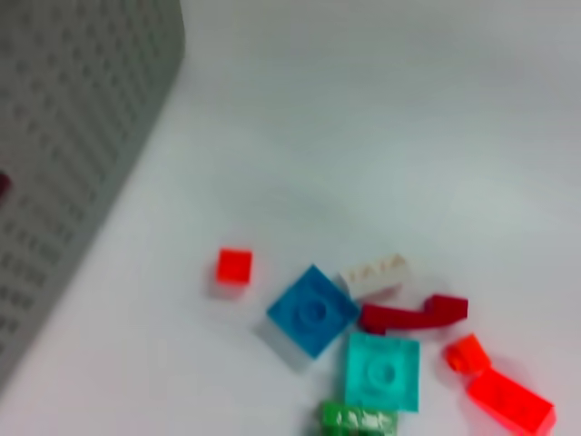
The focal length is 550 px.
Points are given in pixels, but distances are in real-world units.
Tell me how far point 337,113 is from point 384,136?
0.091 ft

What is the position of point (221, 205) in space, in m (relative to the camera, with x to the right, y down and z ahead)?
(-0.032, -0.008, 0.276)

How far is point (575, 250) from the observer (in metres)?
0.28

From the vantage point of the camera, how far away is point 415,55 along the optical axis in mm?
309

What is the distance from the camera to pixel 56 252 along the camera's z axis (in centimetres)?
22.4

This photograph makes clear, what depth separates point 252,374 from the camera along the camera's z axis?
0.25 meters

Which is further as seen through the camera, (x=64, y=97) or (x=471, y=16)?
(x=471, y=16)

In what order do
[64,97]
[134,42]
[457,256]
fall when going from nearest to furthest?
[64,97]
[134,42]
[457,256]

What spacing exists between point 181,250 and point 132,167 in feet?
0.16

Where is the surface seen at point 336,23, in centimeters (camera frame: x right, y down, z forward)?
(2.9, -11.2, 31.5)

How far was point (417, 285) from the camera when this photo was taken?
26.7cm

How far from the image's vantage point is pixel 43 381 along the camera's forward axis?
0.808ft

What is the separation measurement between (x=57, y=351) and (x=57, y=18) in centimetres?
14.7

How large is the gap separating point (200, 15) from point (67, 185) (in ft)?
0.49

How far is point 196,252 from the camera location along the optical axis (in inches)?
10.55

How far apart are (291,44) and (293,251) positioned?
0.392 feet

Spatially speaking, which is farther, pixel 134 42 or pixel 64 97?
pixel 134 42

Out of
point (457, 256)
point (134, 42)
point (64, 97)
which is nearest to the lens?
point (64, 97)

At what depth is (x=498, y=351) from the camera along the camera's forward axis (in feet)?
0.85

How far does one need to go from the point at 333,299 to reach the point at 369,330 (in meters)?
0.02

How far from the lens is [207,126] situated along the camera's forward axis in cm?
29.0

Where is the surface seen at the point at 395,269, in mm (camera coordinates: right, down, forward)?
(51, 22, 254)
